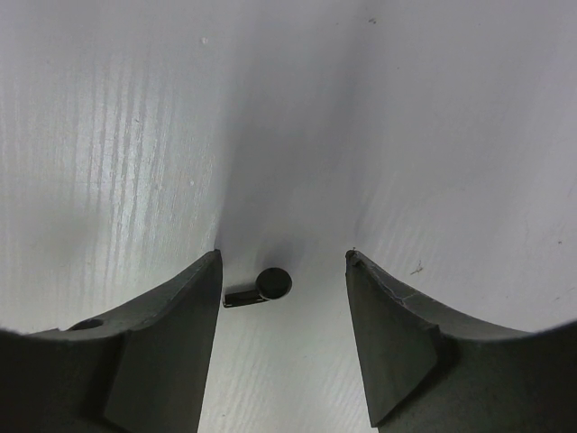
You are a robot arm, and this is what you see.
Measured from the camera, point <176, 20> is twelve centimetres away.
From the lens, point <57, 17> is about twelve centimetres away.
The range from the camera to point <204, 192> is fourteen centimetres.
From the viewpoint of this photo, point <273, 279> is fifteen centimetres away.
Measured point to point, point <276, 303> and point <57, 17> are fourteen centimetres apart.
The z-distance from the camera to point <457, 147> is fifteen centimetres.
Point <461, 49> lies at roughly thirteen centimetres from the camera.
